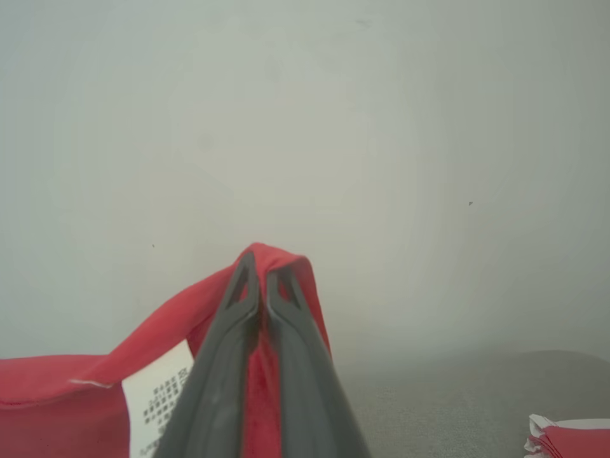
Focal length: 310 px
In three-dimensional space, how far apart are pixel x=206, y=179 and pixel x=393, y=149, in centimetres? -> 32.5
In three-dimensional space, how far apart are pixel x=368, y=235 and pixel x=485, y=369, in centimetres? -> 26.6
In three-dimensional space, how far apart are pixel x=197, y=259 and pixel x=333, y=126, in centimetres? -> 34.6
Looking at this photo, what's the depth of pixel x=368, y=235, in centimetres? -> 56.9
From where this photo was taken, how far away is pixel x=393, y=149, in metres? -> 0.538
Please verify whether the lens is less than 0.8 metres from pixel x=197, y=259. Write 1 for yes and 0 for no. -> 1
